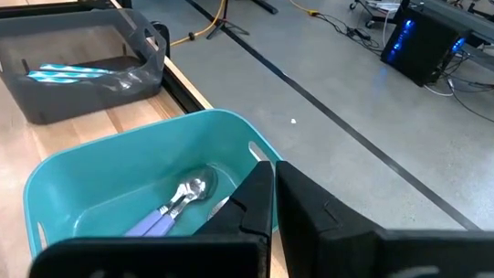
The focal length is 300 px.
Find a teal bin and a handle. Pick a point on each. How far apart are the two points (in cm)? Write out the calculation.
Teal bin: at (106, 181), depth ≈ 29.2 cm
Handle: at (146, 223), depth ≈ 28.9 cm
Difference in the image plane ≈ 5.8 cm
Depth difference = 29.2 − 28.9 = 0.3 cm
Straight-line distance = √(difference in the image plane² + depth difference²) = √(5.8² + 0.3²) = 5.8 cm
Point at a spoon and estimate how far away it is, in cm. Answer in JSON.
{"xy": [201, 186], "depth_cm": 33.0}
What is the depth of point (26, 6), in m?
0.563
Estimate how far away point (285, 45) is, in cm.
254.7
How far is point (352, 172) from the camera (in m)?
1.594
